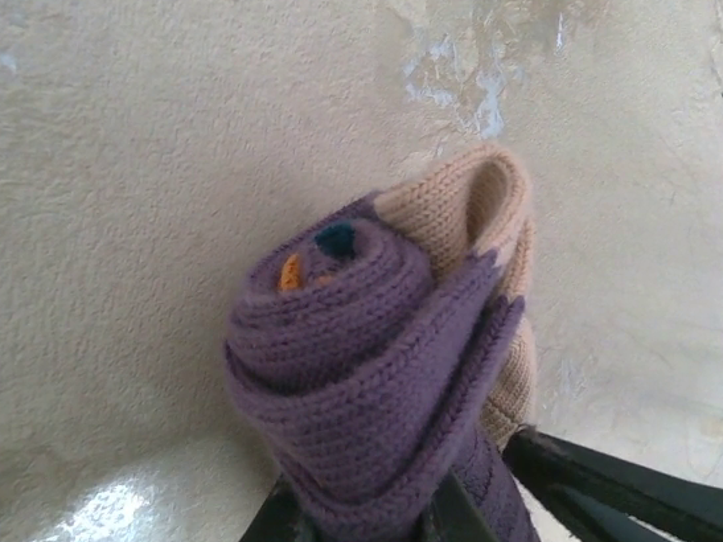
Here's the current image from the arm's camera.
Query: I need to know which of the table at pixel [97, 169] and the socks at pixel [374, 366] is farther from the camera.
Result: Comparing the socks at pixel [374, 366] and the table at pixel [97, 169], the more distant object is the table.
Query: The point at [155, 232] is less than 5.9 cm from camera, true? Write 1 for yes and 0 for no.
Result: 0
Query: Check whether the distance from the camera to the point at [311, 401] is below 3 cm. Write 1 for yes and 0 for no.
Result: 0
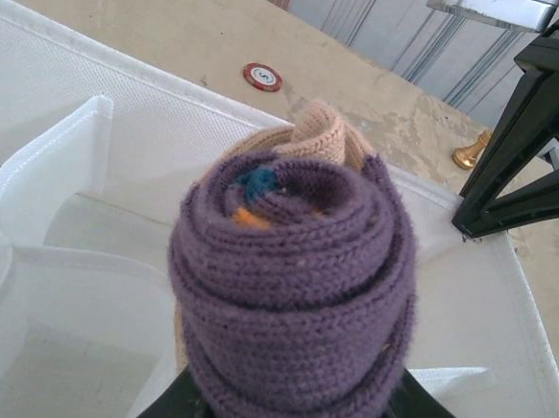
Query: I need to know which of the point at [80, 255] and the rolled socks at pixel [294, 294] is farther from the camera.
Result: Comparing the rolled socks at pixel [294, 294] and the point at [80, 255], the more distant object is the point at [80, 255].
Query: The point at [165, 13] is less than 55 cm from camera, true? Write 1 for yes and 0 for no.
Result: 1
Query: Check whether the distance from the camera to the point at [424, 223] is below 40 cm. Write 1 for yes and 0 for no.
Result: 1
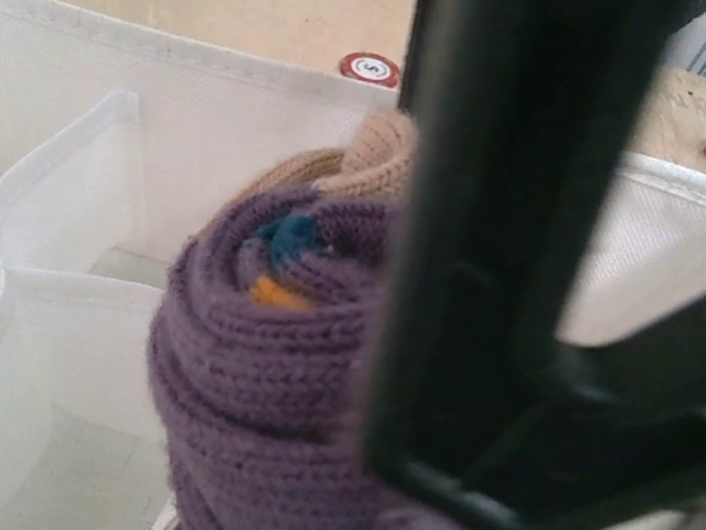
Query: I need to know which of the red disc at pixel [369, 67] and the roll at pixel [294, 413] is farther from the camera.
Result: Comparing the roll at pixel [294, 413] and the red disc at pixel [369, 67], the more distant object is the red disc.
Query: The point at [393, 26] is less than 80 cm from camera, true? Write 1 for yes and 0 for no.
Result: 1
Query: Check whether the distance from the camera to the point at [119, 453] is below 11 cm. Write 1 for yes and 0 for no.
Result: 0
